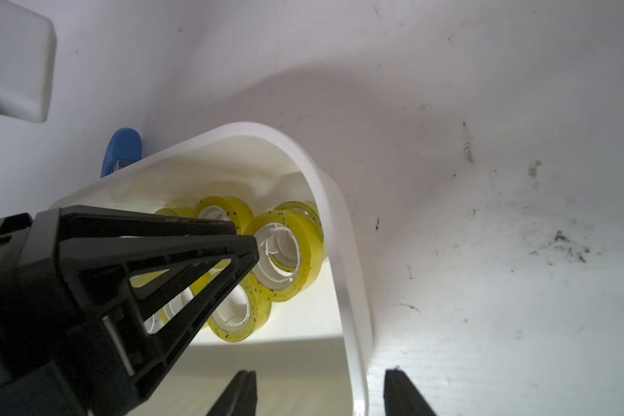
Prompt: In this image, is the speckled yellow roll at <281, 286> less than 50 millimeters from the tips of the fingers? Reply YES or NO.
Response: NO

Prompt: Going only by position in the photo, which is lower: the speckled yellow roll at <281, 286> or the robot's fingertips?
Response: the robot's fingertips

